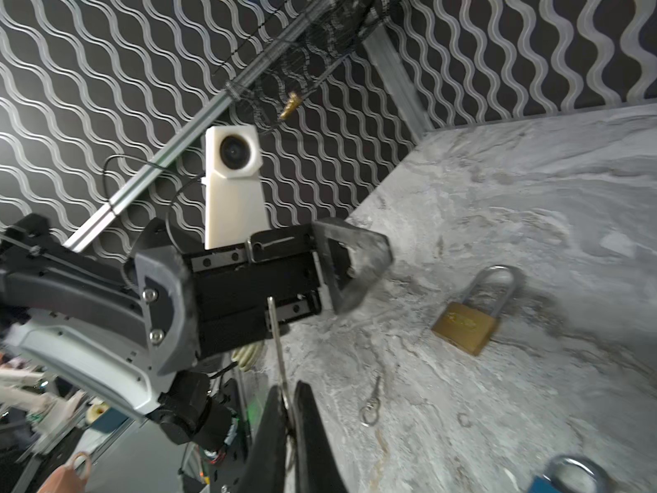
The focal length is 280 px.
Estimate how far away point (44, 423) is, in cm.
100.4
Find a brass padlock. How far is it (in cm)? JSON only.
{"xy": [465, 327], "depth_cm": 31.8}
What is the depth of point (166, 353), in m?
0.140
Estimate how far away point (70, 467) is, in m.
0.618
